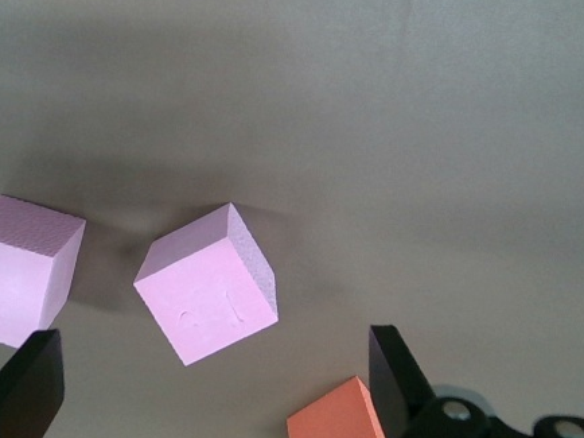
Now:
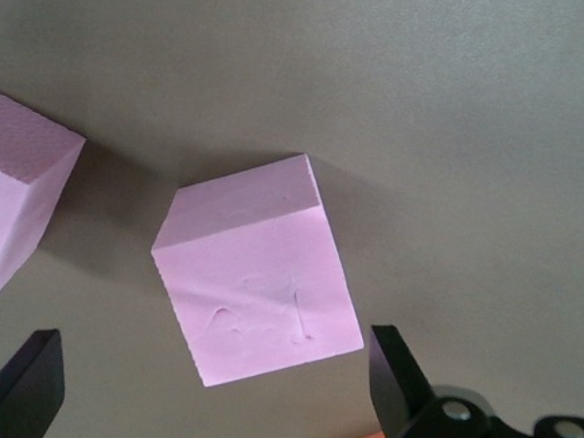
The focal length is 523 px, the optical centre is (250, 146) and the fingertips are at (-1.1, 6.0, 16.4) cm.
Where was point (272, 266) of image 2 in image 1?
[209, 279]
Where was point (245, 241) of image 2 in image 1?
[188, 267]
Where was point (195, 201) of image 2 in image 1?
[161, 247]
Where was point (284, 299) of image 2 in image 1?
[221, 299]
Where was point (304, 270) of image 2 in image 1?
[229, 278]
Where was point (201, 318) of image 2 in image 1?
[172, 321]
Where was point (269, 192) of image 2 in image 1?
[204, 233]
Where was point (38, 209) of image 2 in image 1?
[62, 272]
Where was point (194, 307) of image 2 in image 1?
[167, 315]
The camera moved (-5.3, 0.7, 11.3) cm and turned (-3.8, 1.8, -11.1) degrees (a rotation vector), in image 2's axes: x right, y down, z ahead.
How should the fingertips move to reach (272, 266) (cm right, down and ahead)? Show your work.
Match in image 1: (209, 279)
Lens distortion: small
Corrected for the turn = (209, 279) rotated by (3.8, -1.8, 11.1) degrees = (172, 231)
Shift in x = 172 − 272 = -100 px
Pixels from centre = 172 − 250 = -78 px
Depth = (focal length × move right − pixels from centre × move ahead) / shift = (523 × (-5.3) − (-78) × 11.3) / (-100) = (-2771.9 − (-881.4)) / (-100) = -1890.5 / (-100) = 18.9 cm
Right of the camera = (x − centre x) × depth / focal length = (272 − 250) × 18.9 / 523 = 0.8 cm
Down from the camera = (y − centre y) × depth / focal length = (266 − 146) × 18.9 / 523 = 4.3 cm
From the fingertips = (right, down, depth) − fingertips = (0.8, 4.3, 18.9) − (-1.1, 6.0, 16.4) = (1.9, -1.7, 2.5) cm
Is that point where the fingertips would close? no
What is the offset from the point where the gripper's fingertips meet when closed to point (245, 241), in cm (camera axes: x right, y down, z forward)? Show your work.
Match in image 1: (188, 267)
Lens distortion: small
Corrected for the turn = (188, 267) rotated by (3.8, -1.8, 11.1) degrees = (154, 216)
Shift in x = 154 − 245 = -91 px
Pixels from centre = 154 − 250 = -96 px
Depth = (focal length × move right − pixels from centre × move ahead) / shift = (523 × (-5.3) − (-96) × 11.3) / (-91) = (-2771.9 − (-1084.8)) / (-91) = -1687.1 / (-91) = 18.5 cm
Right of the camera = (x − centre x) × depth / focal length = (245 − 250) × 18.5 / 523 = -0.2 cm
Down from the camera = (y − centre y) × depth / focal length = (241 − 146) × 18.5 / 523 = 3.4 cm
From the fingertips = (right, down, depth) − fingertips = (-0.2, 3.4, 18.5) − (-1.1, 6.0, 16.4) = (0.9, -2.6, 2.1) cm
Is that point where the fingertips would close? no
